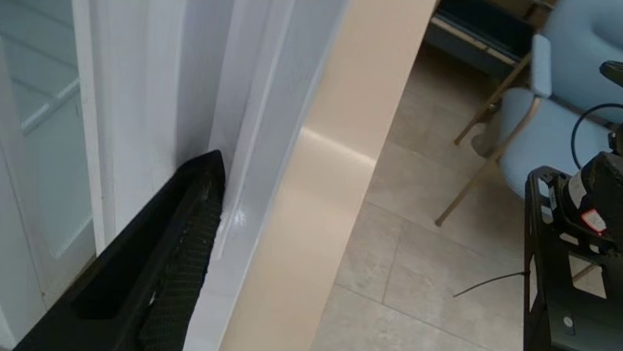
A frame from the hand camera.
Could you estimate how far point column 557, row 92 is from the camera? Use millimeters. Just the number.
1737
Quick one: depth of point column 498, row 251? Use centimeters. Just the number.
182.5
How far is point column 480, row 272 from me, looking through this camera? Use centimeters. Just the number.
172.8
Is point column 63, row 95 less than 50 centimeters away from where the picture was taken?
yes
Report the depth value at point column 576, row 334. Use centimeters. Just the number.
49.8
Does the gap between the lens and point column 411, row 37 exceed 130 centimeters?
no
